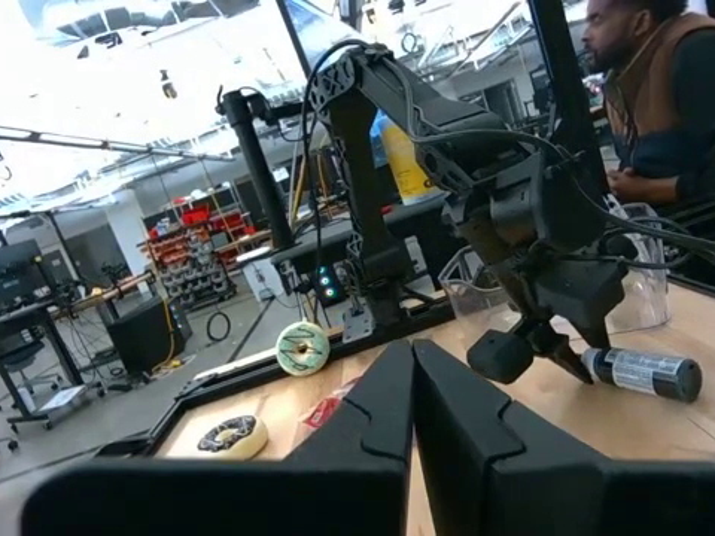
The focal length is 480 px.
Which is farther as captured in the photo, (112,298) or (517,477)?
(112,298)

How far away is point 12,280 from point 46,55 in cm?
187.7

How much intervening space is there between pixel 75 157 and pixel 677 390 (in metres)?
5.776

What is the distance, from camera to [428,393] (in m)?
0.085

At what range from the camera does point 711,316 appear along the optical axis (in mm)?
492

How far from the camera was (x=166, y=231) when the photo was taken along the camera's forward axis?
5428 mm

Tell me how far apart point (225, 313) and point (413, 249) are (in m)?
5.032

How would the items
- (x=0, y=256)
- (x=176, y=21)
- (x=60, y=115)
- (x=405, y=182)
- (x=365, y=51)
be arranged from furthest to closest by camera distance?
(x=60, y=115)
(x=176, y=21)
(x=0, y=256)
(x=405, y=182)
(x=365, y=51)

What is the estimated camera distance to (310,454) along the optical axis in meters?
0.058

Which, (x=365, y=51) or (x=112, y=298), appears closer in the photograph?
(x=365, y=51)

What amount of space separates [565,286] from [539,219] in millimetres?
77

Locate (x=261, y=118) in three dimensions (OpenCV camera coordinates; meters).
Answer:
(-0.234, -0.366, 1.187)

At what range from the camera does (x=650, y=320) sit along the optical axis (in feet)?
1.697

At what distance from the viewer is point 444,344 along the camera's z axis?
67.7 centimetres

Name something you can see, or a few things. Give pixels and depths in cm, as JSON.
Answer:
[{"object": "person", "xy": [669, 90], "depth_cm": 98.5}]

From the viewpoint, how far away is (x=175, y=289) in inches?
215.16

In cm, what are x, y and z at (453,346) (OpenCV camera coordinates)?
(13.2, 10.7, 66.1)

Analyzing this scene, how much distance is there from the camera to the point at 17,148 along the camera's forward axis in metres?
4.884
